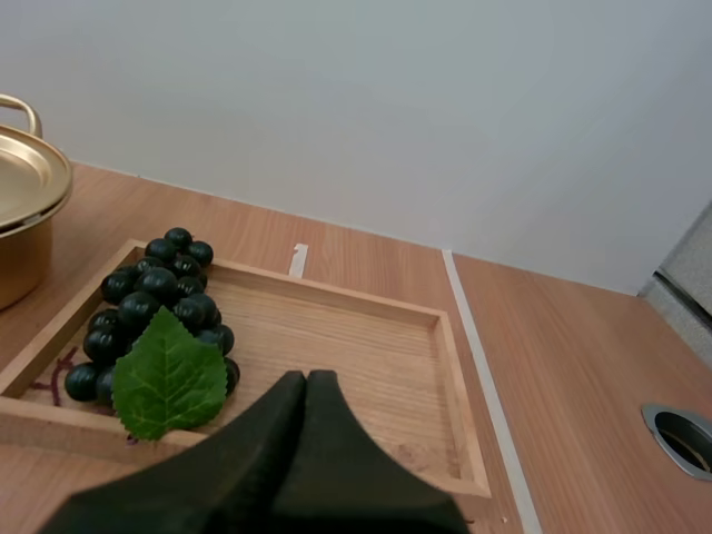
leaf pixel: (168, 379)
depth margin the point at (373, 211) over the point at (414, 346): 14.4 cm
